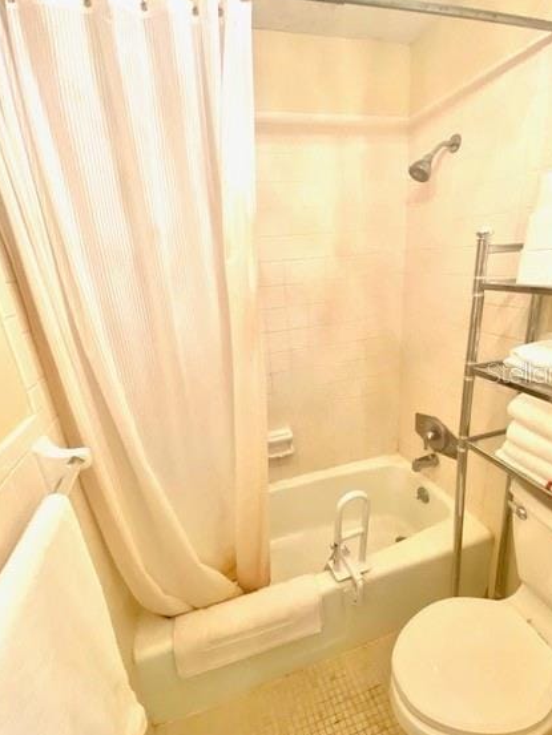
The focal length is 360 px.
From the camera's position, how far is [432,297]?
1522mm

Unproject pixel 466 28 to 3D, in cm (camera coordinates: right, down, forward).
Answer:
(64, -113, 119)

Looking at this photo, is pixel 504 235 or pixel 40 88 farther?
pixel 504 235

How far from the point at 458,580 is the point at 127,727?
114 centimetres

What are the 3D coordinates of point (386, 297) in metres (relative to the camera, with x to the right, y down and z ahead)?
(0.53, -0.34, 1.71)

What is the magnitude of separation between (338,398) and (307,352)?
30 cm

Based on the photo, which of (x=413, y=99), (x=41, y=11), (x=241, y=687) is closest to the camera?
(x=41, y=11)

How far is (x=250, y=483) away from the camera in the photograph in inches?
46.3

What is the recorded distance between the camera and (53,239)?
2.82 feet

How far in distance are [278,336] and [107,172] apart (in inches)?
35.7

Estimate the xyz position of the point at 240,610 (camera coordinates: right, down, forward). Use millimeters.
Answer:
(-112, 781, 1152)

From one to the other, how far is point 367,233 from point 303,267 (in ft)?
1.11

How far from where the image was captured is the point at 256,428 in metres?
1.12

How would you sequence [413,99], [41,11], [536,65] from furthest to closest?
[413,99] > [536,65] > [41,11]

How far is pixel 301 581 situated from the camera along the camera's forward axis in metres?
1.21

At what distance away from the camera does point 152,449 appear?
1.10 metres

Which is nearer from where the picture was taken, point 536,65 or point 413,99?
point 536,65

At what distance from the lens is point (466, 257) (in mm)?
1323

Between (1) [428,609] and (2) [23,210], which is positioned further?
(1) [428,609]

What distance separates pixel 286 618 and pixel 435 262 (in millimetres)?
1439

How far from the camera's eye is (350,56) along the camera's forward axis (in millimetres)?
1406

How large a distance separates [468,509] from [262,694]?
103 centimetres

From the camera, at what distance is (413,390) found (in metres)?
1.75
